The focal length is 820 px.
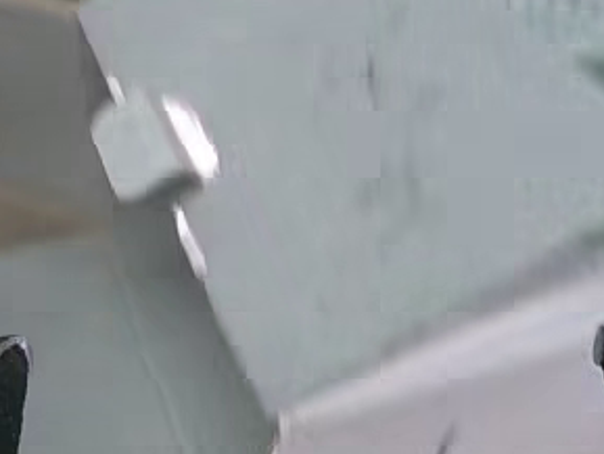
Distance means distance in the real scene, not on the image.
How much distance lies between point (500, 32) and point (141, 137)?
0.286ft

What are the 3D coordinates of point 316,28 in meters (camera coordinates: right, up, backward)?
(0.003, 0.050, -0.213)

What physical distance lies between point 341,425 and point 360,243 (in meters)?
0.04

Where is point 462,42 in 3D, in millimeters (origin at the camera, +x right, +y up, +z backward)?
(37, 43, -198)

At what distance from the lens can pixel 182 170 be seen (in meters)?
0.19

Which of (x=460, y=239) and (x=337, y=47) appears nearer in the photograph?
(x=460, y=239)

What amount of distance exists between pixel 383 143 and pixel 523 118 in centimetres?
3.0

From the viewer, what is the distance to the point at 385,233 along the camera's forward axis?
0.17 meters

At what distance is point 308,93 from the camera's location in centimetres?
20.0

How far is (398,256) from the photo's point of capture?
0.17 meters

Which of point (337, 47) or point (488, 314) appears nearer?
point (488, 314)

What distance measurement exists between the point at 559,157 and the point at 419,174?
2.8 centimetres

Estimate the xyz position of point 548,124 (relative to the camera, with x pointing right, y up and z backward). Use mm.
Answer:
(51, 21, -177)

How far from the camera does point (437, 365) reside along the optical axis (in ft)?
0.51

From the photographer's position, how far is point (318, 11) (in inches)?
8.50

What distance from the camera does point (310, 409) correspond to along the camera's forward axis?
0.15m

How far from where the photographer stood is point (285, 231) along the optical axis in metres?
0.18

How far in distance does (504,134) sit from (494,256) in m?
0.03

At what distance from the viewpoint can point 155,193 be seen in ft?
0.62
